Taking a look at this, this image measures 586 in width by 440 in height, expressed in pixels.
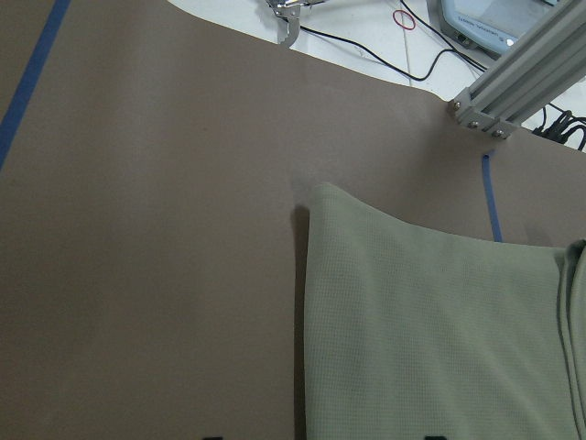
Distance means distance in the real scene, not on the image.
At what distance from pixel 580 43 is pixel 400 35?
0.359 metres

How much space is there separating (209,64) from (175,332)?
22.0 cm

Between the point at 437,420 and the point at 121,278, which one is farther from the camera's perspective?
the point at 437,420

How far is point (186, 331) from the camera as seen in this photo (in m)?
0.258

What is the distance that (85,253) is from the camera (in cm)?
25.6

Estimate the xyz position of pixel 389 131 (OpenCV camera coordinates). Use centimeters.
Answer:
(9.1, -8.6, 40.1)

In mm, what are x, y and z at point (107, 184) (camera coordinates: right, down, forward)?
(-121, -25, 278)

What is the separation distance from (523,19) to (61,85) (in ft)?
2.616

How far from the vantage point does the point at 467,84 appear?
26.52 inches

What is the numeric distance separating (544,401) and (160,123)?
1.200ft

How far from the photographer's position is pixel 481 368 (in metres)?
0.325

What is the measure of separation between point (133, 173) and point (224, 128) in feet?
0.265

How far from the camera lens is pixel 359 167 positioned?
14.50 inches

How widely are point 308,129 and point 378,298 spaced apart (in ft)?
0.500

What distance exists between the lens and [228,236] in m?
0.295

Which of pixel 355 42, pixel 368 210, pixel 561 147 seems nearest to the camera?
pixel 368 210

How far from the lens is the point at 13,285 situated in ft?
0.769

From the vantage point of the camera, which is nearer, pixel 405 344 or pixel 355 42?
pixel 405 344

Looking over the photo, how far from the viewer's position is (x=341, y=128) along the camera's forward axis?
0.380 metres

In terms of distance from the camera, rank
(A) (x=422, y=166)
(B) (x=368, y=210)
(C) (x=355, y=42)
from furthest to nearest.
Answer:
(C) (x=355, y=42), (A) (x=422, y=166), (B) (x=368, y=210)

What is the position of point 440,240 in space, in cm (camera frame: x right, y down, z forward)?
(12.7, 1.6, 36.7)

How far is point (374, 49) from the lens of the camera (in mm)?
625

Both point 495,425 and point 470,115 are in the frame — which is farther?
point 470,115
